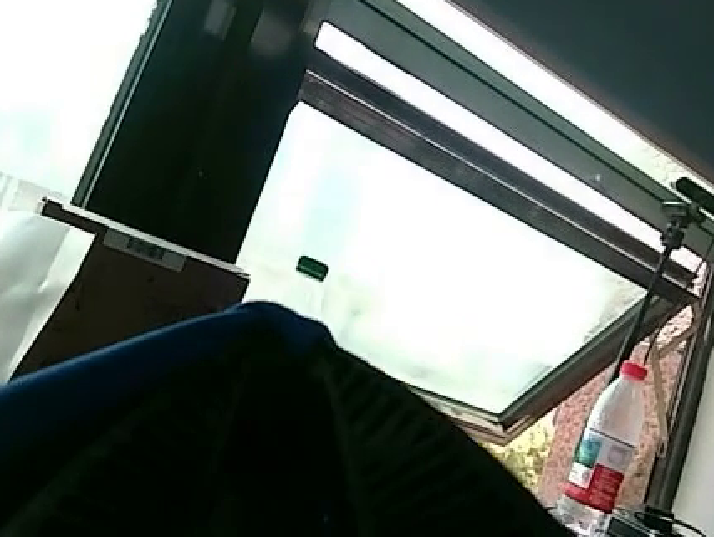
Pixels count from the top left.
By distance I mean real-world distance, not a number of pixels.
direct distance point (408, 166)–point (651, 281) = 51.0 centimeters
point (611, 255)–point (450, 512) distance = 125.2 centimeters
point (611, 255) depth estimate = 127.5 centimeters
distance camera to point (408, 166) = 107.6 centimeters
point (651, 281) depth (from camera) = 131.0 centimeters
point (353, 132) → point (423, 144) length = 9.7 centimeters
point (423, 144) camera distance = 102.0 centimeters
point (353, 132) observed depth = 100.3 centimeters
